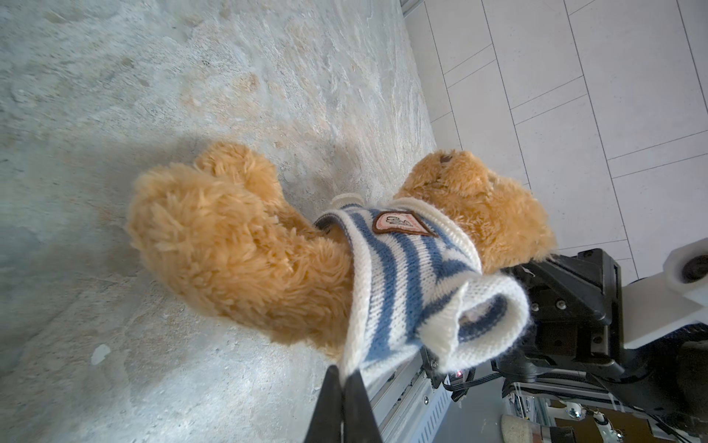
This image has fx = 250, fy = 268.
The range from the camera to the point at <140, 306> is 0.151 metres.
The camera is separated from the point at <471, 35> by 0.634 metres.
The distance from the camera to the point at <339, 388> is 0.079 metres.
